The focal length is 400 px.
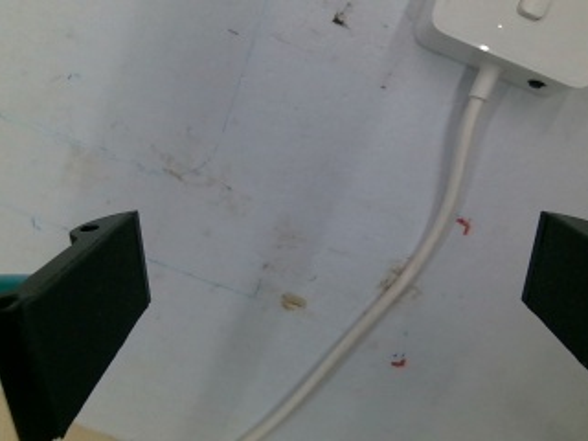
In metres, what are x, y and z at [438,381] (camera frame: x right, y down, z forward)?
(0.094, 0.104, 0.256)

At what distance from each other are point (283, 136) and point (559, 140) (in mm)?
156

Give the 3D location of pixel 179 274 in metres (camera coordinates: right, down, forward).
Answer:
(-0.071, 0.034, 0.249)

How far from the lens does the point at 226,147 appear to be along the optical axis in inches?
9.12

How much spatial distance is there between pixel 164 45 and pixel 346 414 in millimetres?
254

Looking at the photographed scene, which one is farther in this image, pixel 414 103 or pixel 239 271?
pixel 239 271

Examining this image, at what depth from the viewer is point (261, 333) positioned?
0.834 ft

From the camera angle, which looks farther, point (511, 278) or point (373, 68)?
point (511, 278)

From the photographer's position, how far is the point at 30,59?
0.227 meters

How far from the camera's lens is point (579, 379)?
25.2 centimetres

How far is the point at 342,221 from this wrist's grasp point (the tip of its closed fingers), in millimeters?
126

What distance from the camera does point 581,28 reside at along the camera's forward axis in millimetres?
184

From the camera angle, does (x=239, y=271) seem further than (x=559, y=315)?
Yes

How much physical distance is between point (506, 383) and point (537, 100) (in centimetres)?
17.6

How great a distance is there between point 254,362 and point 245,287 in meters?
0.052

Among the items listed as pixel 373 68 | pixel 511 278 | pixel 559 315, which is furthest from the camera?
pixel 511 278

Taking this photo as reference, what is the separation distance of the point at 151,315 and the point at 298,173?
130 millimetres

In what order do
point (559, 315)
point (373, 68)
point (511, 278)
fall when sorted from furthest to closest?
point (511, 278)
point (373, 68)
point (559, 315)

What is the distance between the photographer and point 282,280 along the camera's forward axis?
24.7cm

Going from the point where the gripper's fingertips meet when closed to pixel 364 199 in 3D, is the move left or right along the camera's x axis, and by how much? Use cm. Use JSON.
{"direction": "right", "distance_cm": 3.0}

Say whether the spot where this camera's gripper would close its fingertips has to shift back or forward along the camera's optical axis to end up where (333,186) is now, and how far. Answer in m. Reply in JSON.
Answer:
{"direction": "forward", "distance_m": 0.120}

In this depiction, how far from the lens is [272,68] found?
0.728 ft

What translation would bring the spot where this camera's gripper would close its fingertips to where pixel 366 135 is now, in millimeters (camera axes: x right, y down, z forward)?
(30, -56, 113)

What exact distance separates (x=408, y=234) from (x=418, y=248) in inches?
0.42

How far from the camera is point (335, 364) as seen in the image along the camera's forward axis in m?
0.256

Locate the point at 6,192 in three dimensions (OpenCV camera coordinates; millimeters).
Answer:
(-175, -17, 243)

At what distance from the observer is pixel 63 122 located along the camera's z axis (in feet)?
0.765
